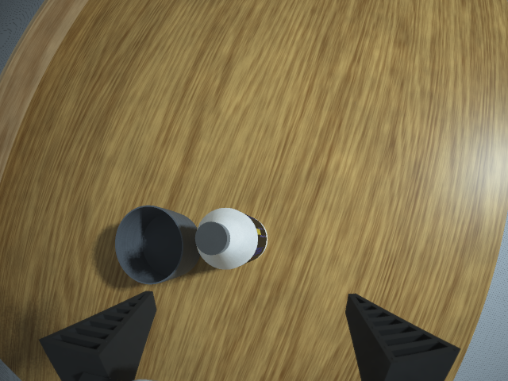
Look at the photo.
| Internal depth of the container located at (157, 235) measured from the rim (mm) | 72 |
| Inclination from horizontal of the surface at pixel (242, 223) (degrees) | 60 |
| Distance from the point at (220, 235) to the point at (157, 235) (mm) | 220 |
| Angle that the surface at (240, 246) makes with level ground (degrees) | 60 |
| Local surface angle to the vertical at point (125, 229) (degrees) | 1 |
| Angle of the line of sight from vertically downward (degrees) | 13 |
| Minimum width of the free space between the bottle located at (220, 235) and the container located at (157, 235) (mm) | 31 |
